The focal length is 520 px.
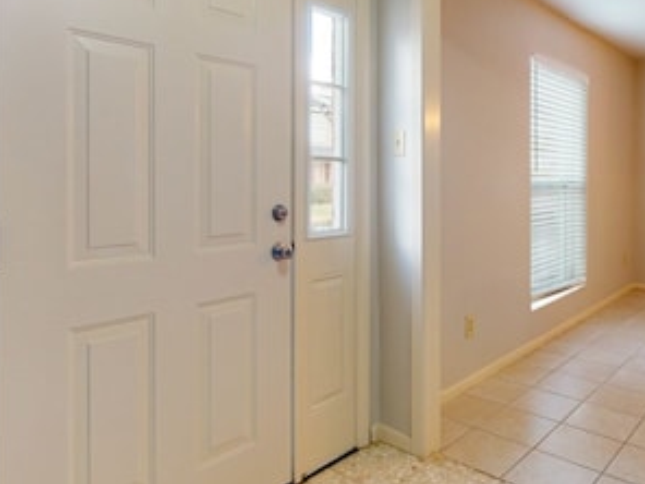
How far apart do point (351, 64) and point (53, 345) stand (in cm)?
149

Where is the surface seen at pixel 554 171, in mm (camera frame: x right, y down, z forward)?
(1892, -574, 3895)

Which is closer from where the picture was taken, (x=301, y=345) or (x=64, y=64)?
(x=64, y=64)

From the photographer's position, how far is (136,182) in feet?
5.57

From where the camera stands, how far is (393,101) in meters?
2.27

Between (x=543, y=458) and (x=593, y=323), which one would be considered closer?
(x=543, y=458)

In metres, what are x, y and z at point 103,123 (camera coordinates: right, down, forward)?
(-0.61, -0.36, 1.62)

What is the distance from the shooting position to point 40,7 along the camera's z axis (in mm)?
1474

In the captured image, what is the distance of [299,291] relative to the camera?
2161 mm

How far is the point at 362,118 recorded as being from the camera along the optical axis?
2276 millimetres

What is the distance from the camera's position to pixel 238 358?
2013 millimetres

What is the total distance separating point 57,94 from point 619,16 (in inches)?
156

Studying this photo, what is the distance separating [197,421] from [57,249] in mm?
745

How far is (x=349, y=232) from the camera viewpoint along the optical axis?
7.59 feet

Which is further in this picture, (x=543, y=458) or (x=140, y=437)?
(x=543, y=458)

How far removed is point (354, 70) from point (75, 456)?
5.48 feet

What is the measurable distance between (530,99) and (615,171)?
2.02 m

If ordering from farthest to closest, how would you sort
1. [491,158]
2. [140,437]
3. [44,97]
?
1. [491,158]
2. [140,437]
3. [44,97]

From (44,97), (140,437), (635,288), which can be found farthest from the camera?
(635,288)

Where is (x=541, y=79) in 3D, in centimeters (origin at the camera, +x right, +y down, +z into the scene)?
(169, -125, 364)

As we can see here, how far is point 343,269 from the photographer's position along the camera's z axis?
2.31m

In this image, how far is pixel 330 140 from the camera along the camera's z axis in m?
2.22

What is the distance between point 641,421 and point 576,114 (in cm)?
265
